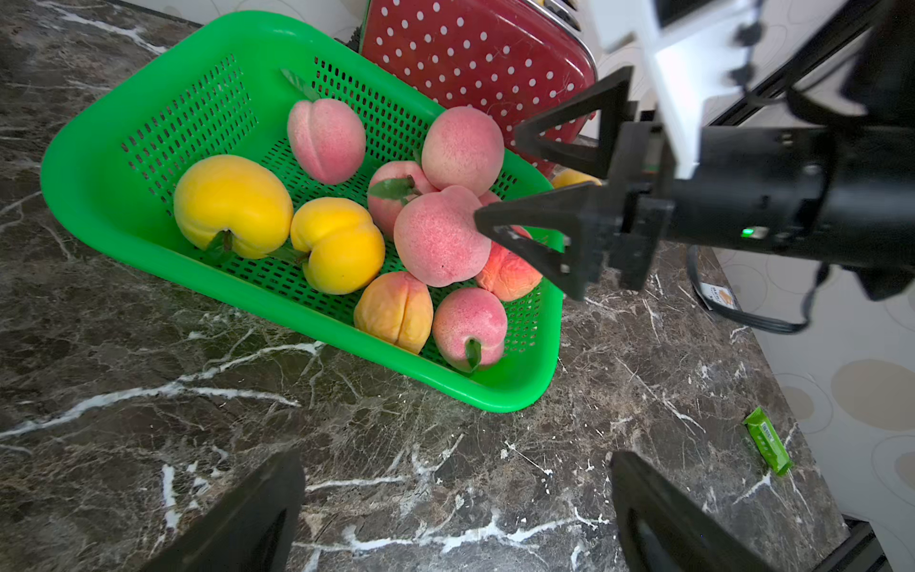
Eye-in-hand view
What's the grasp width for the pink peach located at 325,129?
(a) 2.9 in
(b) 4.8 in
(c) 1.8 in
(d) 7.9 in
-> (a)
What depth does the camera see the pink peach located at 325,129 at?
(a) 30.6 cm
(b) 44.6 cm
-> (a)
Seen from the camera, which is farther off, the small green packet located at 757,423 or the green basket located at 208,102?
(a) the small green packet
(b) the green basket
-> (a)
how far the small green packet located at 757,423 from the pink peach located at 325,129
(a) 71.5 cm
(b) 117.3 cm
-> (a)
